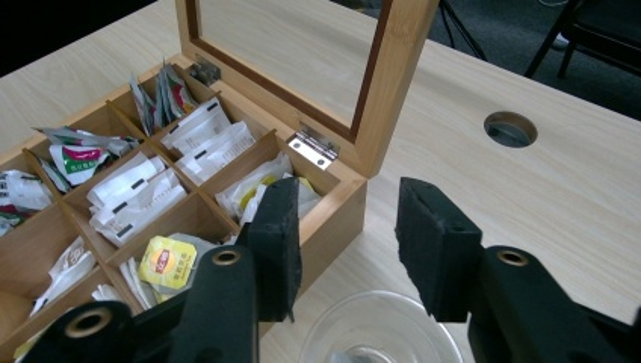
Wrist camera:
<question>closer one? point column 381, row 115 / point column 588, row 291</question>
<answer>Point column 381, row 115 is in front.</answer>
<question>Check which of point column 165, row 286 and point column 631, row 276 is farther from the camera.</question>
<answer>I think point column 631, row 276.</answer>
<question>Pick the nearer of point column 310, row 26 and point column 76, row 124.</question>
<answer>It looks like point column 310, row 26 is nearer.</answer>
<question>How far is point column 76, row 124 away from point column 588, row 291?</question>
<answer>roughly 41.6 cm</answer>
